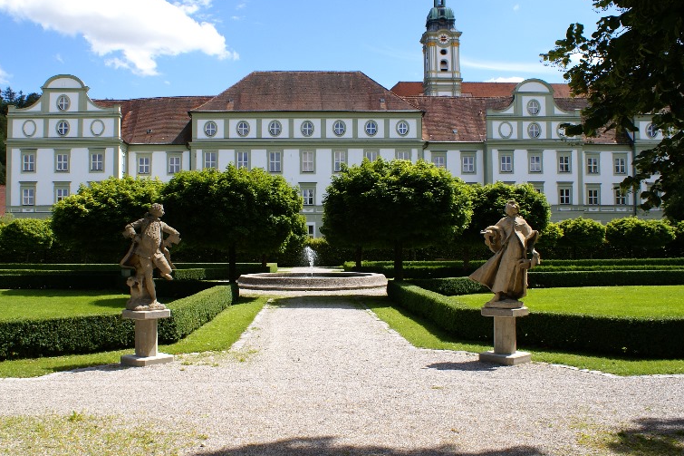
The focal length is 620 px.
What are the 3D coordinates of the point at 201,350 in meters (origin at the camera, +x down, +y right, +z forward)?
(2.16, -2.48, 10.97)

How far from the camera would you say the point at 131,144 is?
4719 centimetres

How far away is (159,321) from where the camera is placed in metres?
11.6

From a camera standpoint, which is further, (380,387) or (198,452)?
(380,387)

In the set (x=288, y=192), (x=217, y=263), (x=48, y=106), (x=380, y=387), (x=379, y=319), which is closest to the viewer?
(x=380, y=387)

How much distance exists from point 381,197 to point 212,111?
2781 centimetres

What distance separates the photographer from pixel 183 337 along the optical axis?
12.3 meters

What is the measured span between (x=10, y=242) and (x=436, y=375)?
32.9 metres

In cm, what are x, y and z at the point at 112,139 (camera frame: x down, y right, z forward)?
(-655, -1691, 4565)

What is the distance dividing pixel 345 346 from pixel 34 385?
5.30 metres

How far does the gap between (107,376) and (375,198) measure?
531 inches

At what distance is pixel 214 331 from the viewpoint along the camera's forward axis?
13047mm

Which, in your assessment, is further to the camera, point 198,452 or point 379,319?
point 379,319

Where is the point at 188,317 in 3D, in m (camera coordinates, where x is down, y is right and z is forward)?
(1.82, -3.12, 12.63)

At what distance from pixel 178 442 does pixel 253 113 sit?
4183cm

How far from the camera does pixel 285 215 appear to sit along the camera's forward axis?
2140cm

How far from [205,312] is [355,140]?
110ft

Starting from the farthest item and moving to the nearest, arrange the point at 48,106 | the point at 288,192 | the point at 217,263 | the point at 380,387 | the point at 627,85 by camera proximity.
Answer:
the point at 48,106
the point at 217,263
the point at 288,192
the point at 380,387
the point at 627,85

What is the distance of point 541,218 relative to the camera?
94.0ft

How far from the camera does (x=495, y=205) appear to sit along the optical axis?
26420mm

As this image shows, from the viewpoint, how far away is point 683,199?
38.0 metres

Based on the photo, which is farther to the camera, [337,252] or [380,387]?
[337,252]

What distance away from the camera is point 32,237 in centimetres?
3474
